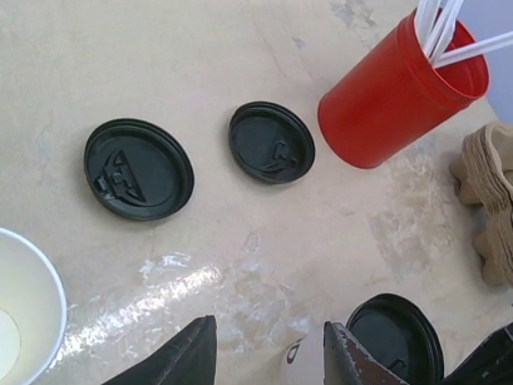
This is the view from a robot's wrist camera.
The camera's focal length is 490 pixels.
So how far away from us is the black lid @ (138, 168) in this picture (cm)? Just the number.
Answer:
41.5
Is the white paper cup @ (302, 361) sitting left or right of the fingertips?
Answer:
right
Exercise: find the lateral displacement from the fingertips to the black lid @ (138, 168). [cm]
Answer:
left 12.3
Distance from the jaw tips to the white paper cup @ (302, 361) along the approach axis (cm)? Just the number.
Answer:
11.9
